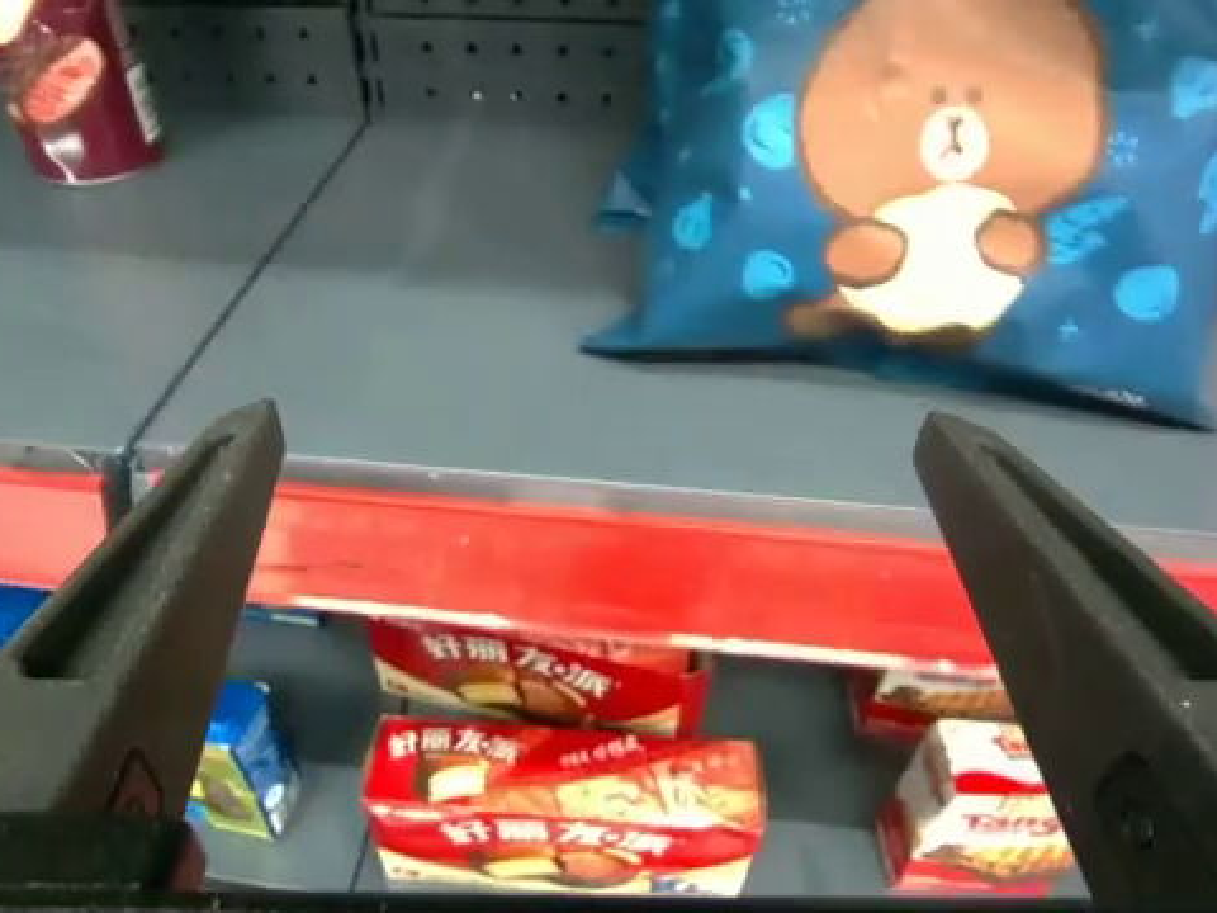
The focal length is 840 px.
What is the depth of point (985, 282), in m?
0.246
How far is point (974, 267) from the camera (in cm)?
24.5
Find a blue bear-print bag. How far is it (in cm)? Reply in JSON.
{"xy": [931, 176], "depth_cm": 24.0}
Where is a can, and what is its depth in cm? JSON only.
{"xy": [57, 49], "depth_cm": 38.0}
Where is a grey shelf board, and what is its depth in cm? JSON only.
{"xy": [429, 295], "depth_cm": 34.2}
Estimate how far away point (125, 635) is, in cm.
8.0
